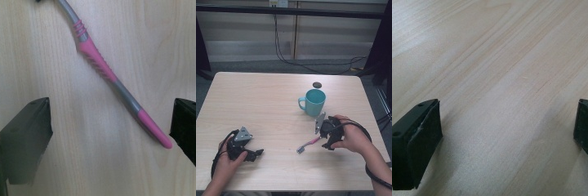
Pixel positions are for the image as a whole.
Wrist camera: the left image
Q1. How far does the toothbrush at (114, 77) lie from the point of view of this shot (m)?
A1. About 0.134 m.

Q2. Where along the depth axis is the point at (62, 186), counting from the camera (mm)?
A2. About 147 mm.

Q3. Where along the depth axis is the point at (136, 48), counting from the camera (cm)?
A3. About 14.7 cm.

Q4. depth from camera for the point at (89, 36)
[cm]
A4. About 13.0 cm.

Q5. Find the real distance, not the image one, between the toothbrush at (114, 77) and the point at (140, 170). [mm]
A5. About 90 mm.

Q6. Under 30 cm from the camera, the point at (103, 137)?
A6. Yep.

